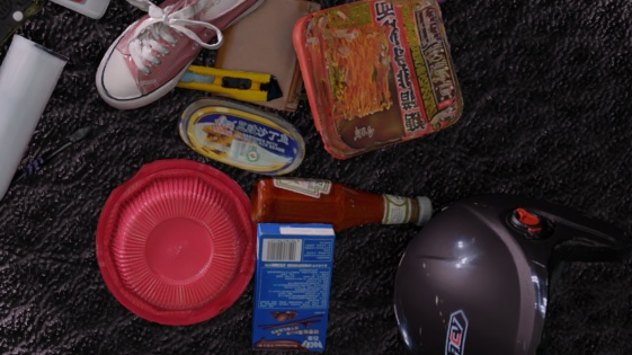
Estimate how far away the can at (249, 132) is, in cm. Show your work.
Opposite edges: (180, 115), (304, 157)
Physical size ≈ 14.9 cm
Size in the image = √((304 - 180)² + (157 - 115)²) = 131 px
Focal length ≈ 1030 px
Distance from the camera = focal length · physical size / size in the image = 1030 · 14.9 / 131 = 117.2 cm
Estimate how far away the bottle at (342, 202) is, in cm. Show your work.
Opposite edges: (250, 196), (431, 217)
Physical size ≈ 20.8 cm
Size in the image = √((431 - 250)² + (217 - 196)²) = 182 px
Distance from the camera = focal length · physical size / size in the image = 1030 · 20.8 / 182 = 117.7 cm
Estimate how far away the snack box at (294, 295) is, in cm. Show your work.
Opposite edges: (296, 224), (290, 349)
Physical size ≈ 14.2 cm
Size in the image = √((296 - 290)² + (349 - 224)²) = 125 px
Distance from the camera = focal length · physical size / size in the image = 1030 · 14.2 / 125 = 117.0 cm
